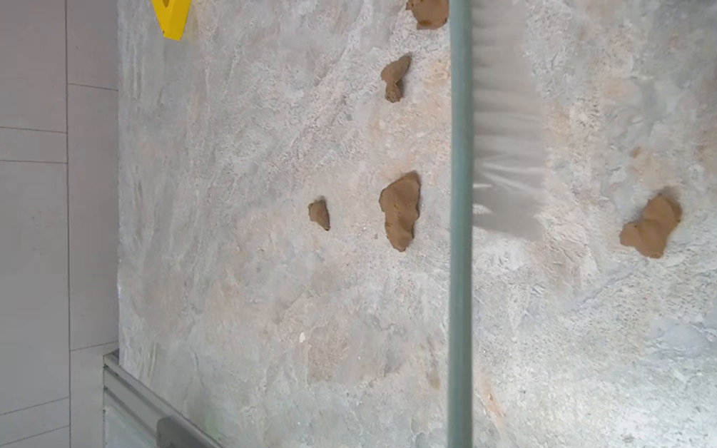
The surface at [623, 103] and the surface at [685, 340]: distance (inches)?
4.0 inches.
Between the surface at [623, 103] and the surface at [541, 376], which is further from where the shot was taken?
The surface at [541, 376].
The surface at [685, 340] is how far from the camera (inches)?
7.3 inches.
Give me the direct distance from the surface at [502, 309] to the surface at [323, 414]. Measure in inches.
7.6 inches.
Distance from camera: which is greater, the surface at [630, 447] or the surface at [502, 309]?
The surface at [502, 309].
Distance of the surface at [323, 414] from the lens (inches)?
15.4 inches.
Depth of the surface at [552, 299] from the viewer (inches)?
9.2 inches.
